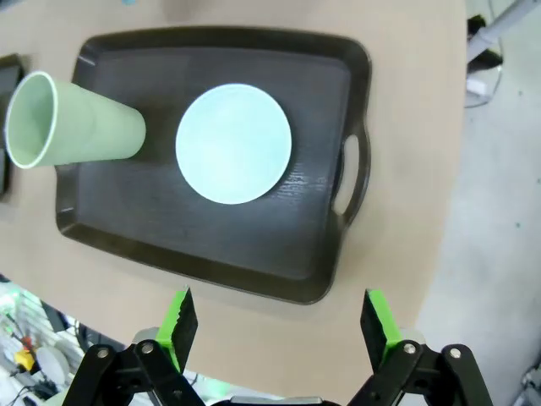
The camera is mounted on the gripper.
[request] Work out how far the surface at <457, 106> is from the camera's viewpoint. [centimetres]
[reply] 29.1cm.
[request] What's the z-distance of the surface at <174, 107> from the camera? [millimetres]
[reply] 341mm, roughly.
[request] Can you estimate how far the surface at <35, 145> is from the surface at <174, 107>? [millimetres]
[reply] Roughly 169mm.
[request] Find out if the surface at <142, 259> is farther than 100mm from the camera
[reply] Yes.
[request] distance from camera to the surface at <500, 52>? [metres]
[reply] That's 0.992m.
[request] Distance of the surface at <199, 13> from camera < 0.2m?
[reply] No.
